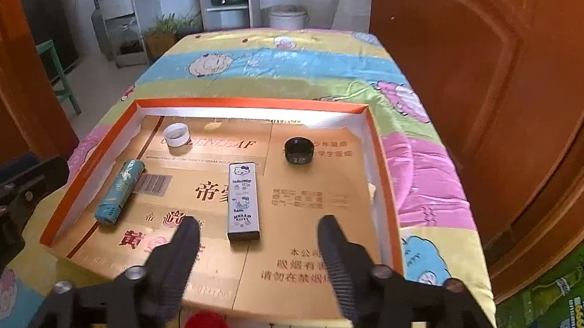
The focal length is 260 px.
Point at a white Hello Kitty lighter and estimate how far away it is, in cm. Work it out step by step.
Pixel: (244, 202)
Opposite edges: (227, 202), (257, 202)
Span in pixels = 257 - 227 = 30 px
Real span: about 2.5 cm
Distance = focal length * real span / span in pixels = 260 * 2.5 / 30 = 21.7 cm
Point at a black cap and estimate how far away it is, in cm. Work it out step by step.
Pixel: (298, 150)
Opposite edges: (284, 151), (314, 151)
Span in pixels = 314 - 284 = 30 px
Real span: about 3.0 cm
Distance = focal length * real span / span in pixels = 260 * 3.0 / 30 = 26.0 cm
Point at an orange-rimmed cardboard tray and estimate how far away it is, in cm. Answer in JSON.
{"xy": [385, 180], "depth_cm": 20.7}
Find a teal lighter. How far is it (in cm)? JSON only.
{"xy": [120, 193], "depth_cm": 22.8}
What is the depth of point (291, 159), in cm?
26.1
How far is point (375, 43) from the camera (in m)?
0.518
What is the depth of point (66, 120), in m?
0.306
